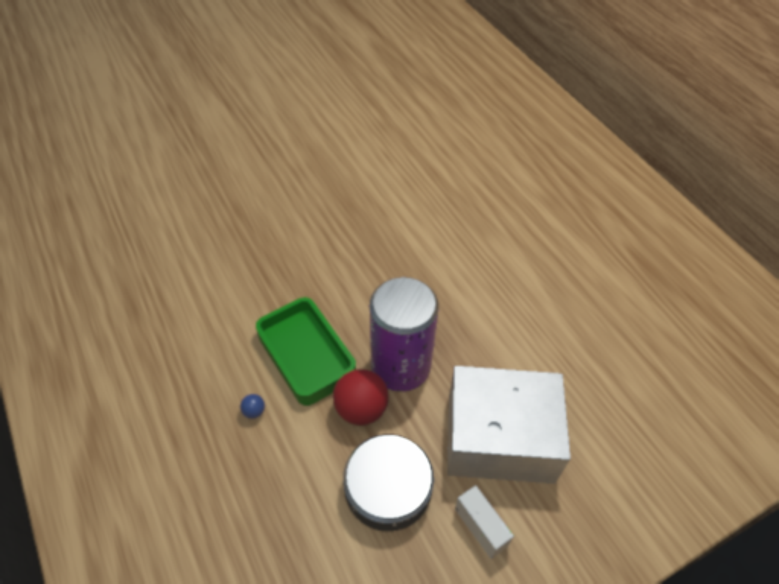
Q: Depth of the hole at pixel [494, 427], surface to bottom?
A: 6 millimeters
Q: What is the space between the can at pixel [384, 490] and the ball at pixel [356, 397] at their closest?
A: 17 millimeters
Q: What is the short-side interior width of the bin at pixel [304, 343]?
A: 60 millimeters
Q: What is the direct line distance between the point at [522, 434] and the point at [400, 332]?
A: 146 millimeters
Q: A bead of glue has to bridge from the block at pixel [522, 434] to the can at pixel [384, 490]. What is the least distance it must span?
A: 17 millimeters
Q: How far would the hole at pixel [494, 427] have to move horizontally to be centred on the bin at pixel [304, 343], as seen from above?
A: 220 millimeters
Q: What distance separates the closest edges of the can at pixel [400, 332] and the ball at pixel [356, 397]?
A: 5 millimeters
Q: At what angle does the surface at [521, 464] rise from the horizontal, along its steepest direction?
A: 90°
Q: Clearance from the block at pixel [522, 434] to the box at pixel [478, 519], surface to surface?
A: 20 millimeters
